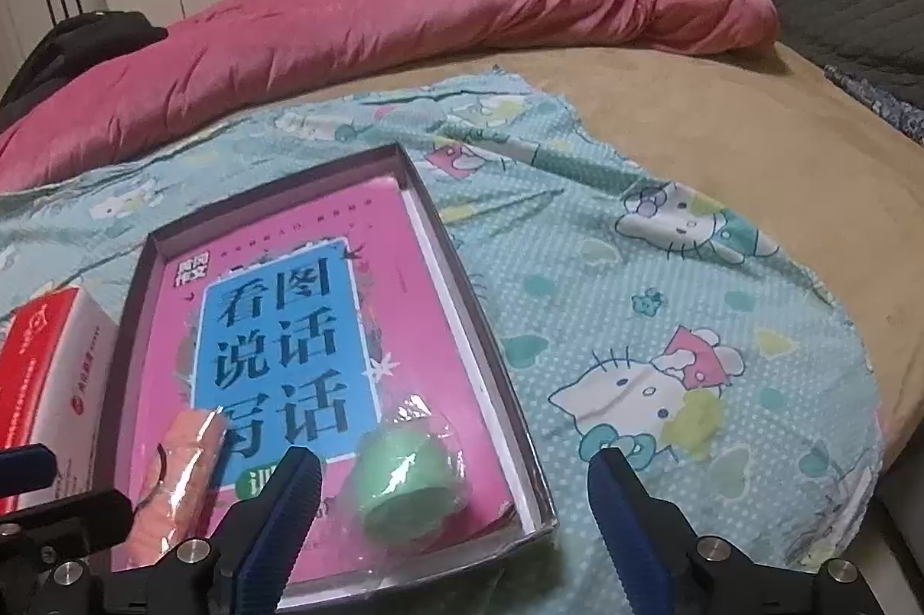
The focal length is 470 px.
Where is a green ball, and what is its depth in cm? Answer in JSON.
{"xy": [406, 489], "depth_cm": 15.8}
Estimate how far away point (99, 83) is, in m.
0.53
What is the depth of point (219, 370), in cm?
26.2
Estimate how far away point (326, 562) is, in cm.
18.3
